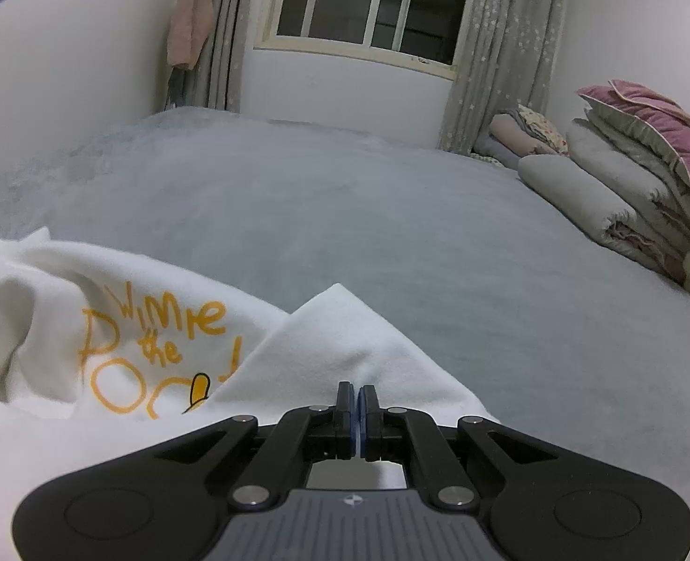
**Question:** Give me the depth of the white garment located at (153, 323). In inches, please. A rough figure will do.
**Answer:** 6 inches

**Question:** Report the depth value at the grey bed cover located at (350, 196). In inches, please. A rough figure will do.
**Answer:** 21 inches

**Question:** What is the depth value of the point at (473, 92), in inches? A rough figure will do.
**Answer:** 77 inches

**Question:** how far between the white garment located at (153, 323) and the point at (234, 226)
In inches, please. A rough figure will do.
**Answer:** 9 inches

**Question:** From the camera, how far is the point at (234, 226), in inches? A rough figure will do.
**Answer:** 15 inches

**Question:** what depth is the point at (503, 143) at
In inches, please. A rough figure will do.
**Answer:** 72 inches

**Question:** I'd like the distance from the camera to the point at (374, 168). In inches, please. A rough figure will do.
**Answer:** 29 inches

**Question:** Find the distance between the grey bed cover located at (350, 196) and the point at (503, 143). In inches, please. A rough figure will do.
**Answer:** 69 inches

